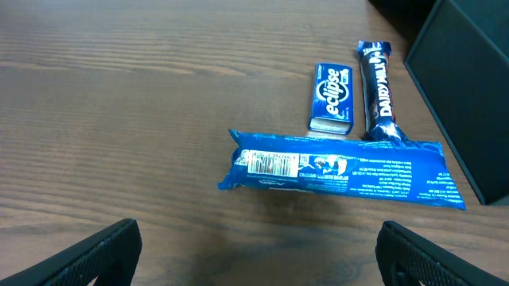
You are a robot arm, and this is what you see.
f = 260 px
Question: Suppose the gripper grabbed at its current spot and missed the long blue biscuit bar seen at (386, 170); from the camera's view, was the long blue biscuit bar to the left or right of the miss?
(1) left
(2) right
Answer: 2

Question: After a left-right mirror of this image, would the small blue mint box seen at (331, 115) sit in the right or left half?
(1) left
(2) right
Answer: 1

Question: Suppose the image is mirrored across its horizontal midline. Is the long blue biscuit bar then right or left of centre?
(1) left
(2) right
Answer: 2

